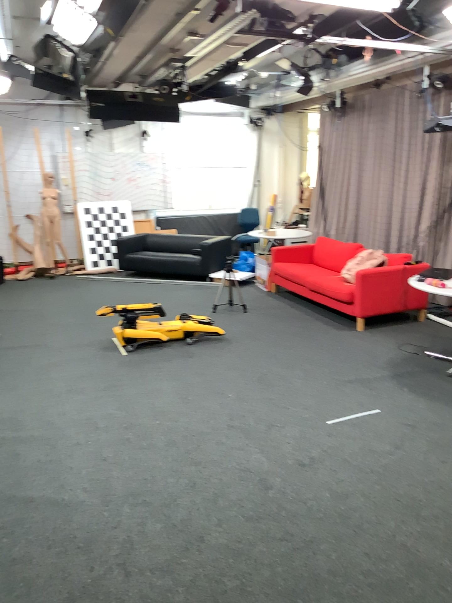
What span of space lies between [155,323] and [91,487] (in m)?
2.40

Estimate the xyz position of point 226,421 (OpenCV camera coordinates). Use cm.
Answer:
(1, 86, 338)

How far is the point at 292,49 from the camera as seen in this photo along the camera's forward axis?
4.82 meters

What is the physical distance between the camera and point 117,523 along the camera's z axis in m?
2.40

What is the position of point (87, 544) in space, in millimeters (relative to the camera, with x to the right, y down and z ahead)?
(-624, 1127, 2264)

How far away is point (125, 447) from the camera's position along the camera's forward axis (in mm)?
3057

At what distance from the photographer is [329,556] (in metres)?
2.18

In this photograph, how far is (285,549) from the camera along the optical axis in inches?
87.4

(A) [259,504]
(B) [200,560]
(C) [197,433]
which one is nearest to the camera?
(B) [200,560]

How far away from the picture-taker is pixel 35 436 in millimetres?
3213

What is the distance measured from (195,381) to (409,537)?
2098 millimetres

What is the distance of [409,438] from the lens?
10.3 feet

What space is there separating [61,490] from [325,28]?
3.88 m

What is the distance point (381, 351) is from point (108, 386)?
250 centimetres

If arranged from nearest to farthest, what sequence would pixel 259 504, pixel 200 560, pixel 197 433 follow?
1. pixel 200 560
2. pixel 259 504
3. pixel 197 433

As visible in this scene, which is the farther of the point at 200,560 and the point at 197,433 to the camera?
the point at 197,433

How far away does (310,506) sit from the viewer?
2.50m

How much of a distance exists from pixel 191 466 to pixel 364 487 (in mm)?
959

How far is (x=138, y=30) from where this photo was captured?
4438mm

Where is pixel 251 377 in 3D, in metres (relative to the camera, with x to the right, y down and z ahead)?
(0.22, 0.68, 4.12)

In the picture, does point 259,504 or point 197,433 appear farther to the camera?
point 197,433

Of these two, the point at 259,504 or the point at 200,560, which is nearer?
the point at 200,560

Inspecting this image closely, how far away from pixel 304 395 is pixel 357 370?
73cm
